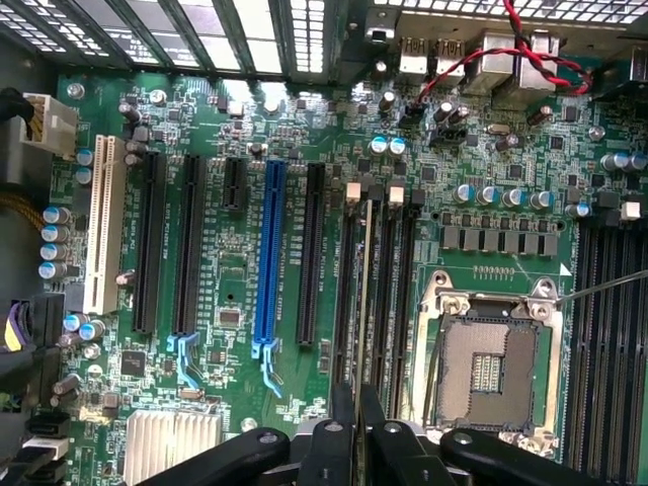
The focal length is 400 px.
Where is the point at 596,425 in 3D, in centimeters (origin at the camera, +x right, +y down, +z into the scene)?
(14.5, 9.4, 20.9)

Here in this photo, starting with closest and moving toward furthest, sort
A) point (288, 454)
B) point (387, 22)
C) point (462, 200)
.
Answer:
1. point (288, 454)
2. point (387, 22)
3. point (462, 200)

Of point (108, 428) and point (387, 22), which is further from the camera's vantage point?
point (108, 428)

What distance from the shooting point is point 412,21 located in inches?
7.00

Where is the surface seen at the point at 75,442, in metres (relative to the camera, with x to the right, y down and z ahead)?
(-0.129, 0.102, 0.205)

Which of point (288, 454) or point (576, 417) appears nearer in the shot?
point (288, 454)

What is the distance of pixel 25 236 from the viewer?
0.195m

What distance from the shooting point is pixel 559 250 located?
210 millimetres

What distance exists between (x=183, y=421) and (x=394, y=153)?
0.172 meters

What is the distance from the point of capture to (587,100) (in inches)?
8.30

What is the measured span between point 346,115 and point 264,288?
99mm

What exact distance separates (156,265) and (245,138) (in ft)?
0.263

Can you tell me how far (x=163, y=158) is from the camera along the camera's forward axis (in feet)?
0.662

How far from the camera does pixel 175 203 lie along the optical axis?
20.6 centimetres

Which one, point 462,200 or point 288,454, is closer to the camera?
point 288,454

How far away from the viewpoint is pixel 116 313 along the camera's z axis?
0.205 meters

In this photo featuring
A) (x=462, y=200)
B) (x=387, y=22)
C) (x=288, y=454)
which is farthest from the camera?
(x=462, y=200)

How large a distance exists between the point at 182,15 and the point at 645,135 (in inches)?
9.30

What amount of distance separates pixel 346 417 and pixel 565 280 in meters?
0.160

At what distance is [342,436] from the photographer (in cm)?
9.7

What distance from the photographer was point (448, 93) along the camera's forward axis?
20.9 centimetres

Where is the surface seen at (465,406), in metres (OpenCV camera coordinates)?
(0.074, 0.083, 0.207)

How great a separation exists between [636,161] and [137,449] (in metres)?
0.291
